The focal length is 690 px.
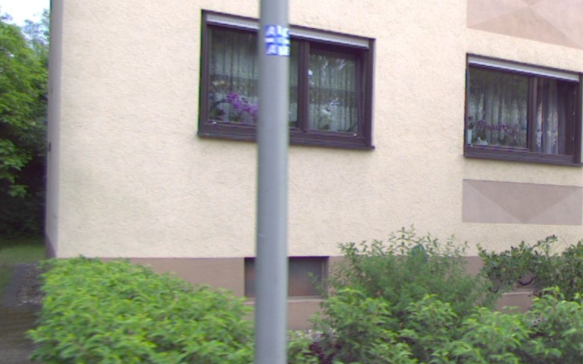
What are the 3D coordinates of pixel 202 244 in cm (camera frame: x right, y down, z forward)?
(-88, 63, 743)

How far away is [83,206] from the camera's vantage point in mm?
7118

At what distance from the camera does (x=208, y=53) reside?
7900 millimetres

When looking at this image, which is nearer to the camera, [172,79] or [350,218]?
[172,79]

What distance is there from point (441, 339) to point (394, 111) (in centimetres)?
355

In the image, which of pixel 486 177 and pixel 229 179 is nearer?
pixel 229 179

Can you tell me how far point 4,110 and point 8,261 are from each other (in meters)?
10.5

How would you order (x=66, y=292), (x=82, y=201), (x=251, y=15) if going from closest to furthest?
(x=251, y=15), (x=66, y=292), (x=82, y=201)

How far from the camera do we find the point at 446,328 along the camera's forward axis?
208 inches

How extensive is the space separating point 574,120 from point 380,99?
3.01 m

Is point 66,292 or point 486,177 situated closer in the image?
point 66,292

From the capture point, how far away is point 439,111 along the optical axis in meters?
8.38

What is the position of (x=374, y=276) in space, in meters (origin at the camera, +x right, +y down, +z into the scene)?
(0.67, 0.72, 5.48)

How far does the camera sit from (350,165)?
802 centimetres

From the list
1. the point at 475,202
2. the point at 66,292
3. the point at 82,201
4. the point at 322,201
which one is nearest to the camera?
the point at 66,292

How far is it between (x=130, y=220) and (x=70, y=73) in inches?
56.2

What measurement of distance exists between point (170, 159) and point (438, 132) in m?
3.17

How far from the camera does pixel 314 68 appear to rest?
331 inches

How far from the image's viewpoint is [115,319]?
10.7 feet

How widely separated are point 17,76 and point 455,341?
23.5m

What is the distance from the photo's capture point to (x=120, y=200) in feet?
23.7

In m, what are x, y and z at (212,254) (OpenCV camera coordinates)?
(-0.79, 0.73, 7.51)

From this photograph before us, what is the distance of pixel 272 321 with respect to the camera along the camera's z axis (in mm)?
7696
